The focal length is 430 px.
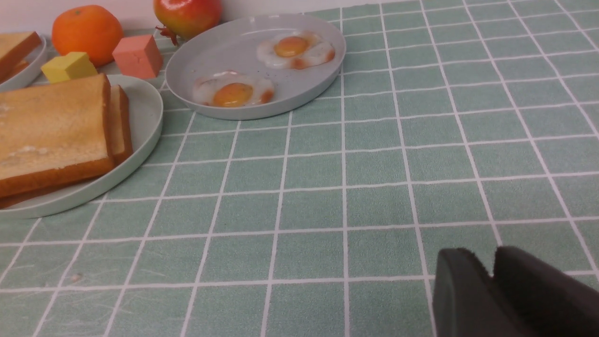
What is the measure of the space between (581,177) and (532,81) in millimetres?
121

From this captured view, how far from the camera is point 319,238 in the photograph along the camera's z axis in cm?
29.0

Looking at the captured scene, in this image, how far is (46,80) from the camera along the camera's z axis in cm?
51.6

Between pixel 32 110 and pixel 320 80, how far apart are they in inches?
10.07

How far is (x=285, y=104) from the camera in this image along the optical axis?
387mm

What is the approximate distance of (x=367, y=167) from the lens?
334mm

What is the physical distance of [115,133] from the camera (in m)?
0.372

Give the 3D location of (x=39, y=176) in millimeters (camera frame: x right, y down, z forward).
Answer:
(-197, 6, 332)

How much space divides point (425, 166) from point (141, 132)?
25.8 centimetres

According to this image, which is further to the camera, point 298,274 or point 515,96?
point 515,96

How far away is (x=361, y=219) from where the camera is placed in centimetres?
29.6

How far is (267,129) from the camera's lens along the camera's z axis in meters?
0.387

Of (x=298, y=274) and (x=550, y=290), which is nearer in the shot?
(x=550, y=290)

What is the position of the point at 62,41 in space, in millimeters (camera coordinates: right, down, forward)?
(-265, -142, 493)

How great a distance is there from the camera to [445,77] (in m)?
0.405

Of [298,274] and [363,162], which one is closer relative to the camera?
[298,274]

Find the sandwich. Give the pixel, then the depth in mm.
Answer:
(48, 131), 355 mm

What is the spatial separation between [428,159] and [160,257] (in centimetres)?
20.9
